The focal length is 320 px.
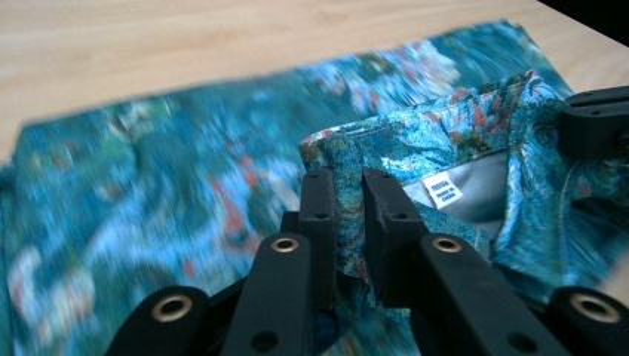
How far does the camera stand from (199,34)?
27.1 cm

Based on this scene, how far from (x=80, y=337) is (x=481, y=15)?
0.458m

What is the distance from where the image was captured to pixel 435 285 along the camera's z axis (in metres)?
0.062

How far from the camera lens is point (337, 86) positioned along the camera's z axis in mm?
225

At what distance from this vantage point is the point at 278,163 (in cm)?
18.2

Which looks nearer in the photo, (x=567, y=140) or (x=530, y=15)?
(x=567, y=140)

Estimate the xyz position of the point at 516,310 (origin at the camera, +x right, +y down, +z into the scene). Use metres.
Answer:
(0.032, 0.021, 0.050)

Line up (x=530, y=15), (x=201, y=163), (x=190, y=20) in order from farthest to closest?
(x=530, y=15), (x=190, y=20), (x=201, y=163)

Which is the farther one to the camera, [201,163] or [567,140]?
[201,163]

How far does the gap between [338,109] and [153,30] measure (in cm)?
17.6

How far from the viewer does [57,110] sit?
7.72 inches

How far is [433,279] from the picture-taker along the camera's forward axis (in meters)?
0.063

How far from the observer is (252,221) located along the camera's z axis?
0.157 m

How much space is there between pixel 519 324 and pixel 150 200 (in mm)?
153

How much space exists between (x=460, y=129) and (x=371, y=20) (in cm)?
22.7

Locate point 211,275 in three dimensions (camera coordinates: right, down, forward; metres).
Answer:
(-0.044, 0.041, 0.137)

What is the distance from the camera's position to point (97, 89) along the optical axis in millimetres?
212
